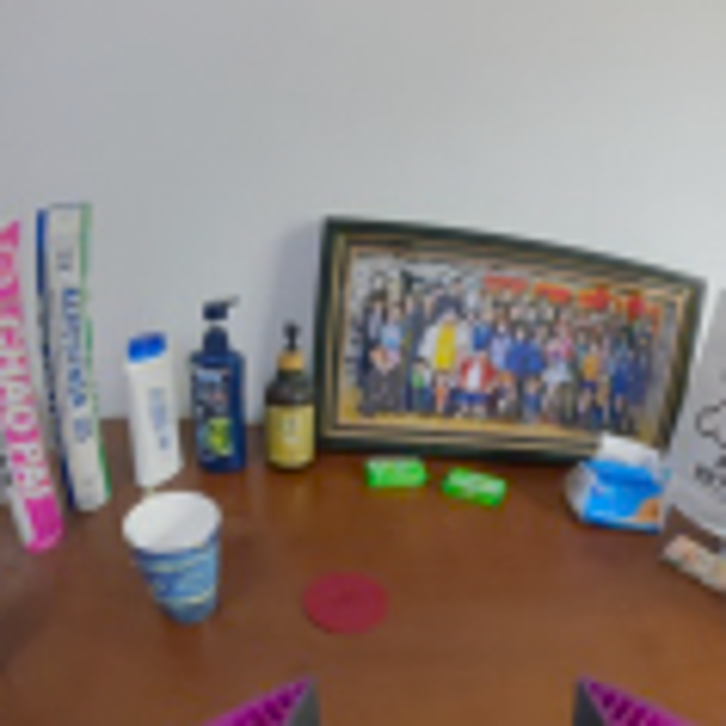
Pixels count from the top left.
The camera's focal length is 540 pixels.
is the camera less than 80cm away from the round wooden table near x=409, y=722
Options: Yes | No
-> Yes
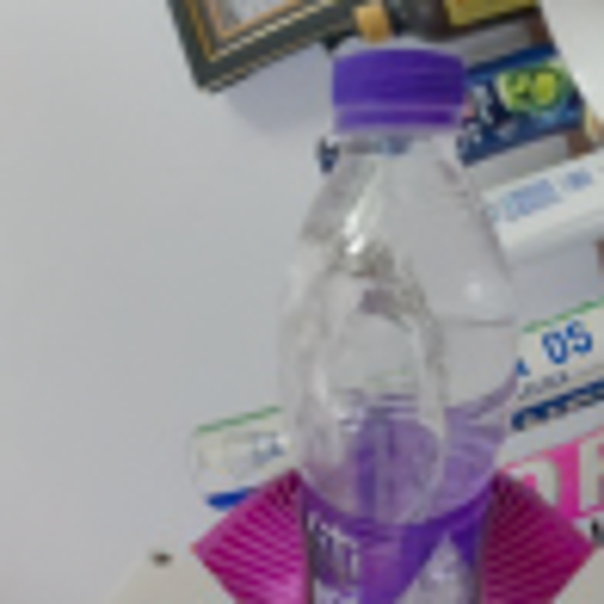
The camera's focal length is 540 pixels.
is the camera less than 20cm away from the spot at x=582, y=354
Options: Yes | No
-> No
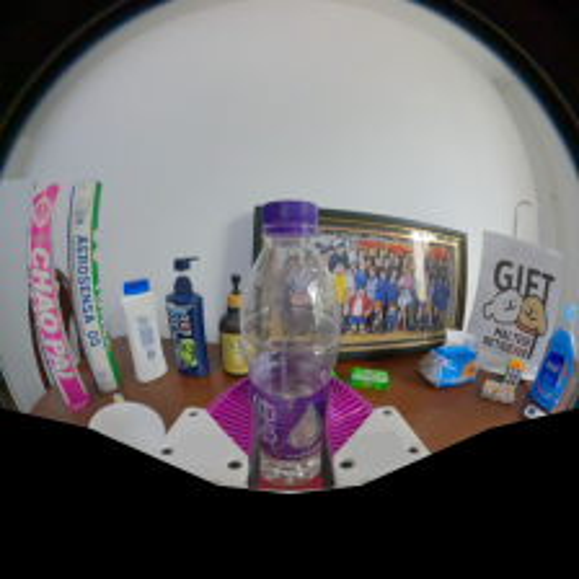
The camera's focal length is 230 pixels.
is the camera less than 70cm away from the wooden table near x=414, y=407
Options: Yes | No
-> Yes
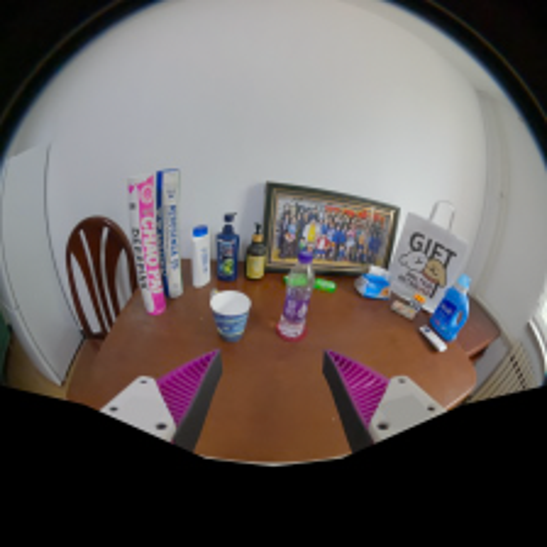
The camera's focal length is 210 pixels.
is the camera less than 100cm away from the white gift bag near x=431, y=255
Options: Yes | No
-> Yes
